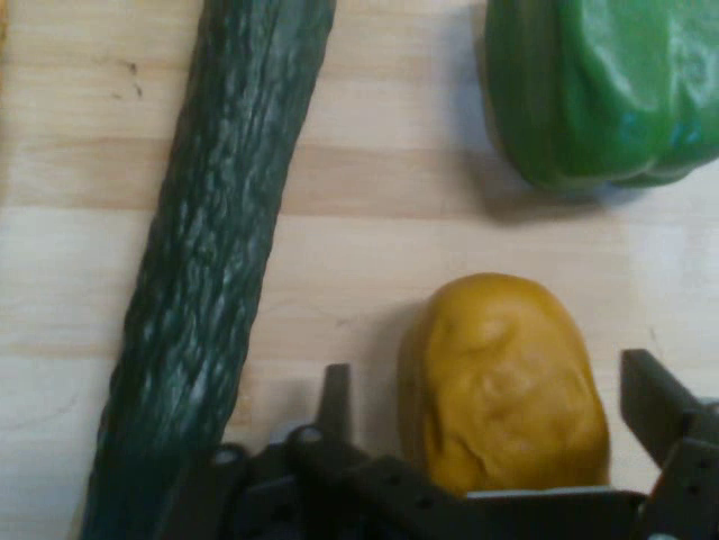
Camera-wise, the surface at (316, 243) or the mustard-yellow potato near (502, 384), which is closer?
The mustard-yellow potato near (502, 384).

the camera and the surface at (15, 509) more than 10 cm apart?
Yes.

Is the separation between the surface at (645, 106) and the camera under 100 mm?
No.

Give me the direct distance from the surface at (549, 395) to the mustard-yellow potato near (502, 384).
1.1 cm.

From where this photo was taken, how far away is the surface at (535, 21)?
19.2 cm.

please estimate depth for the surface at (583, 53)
18.0 cm.

